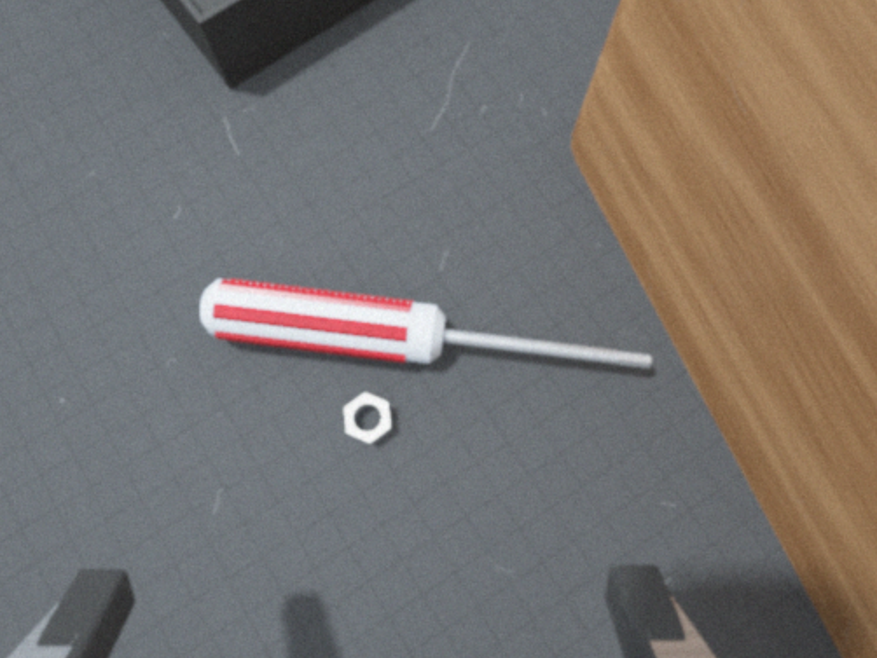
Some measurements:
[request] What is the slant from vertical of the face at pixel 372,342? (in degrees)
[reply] 37 deg
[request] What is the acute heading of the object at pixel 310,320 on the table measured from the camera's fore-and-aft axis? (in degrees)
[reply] 85 deg
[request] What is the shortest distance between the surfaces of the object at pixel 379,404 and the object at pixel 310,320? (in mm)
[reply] 11 mm
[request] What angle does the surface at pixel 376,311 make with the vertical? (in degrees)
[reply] 82 deg
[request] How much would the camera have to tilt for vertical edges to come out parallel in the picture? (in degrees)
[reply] 74 deg
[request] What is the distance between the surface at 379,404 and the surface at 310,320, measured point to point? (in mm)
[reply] 32 mm
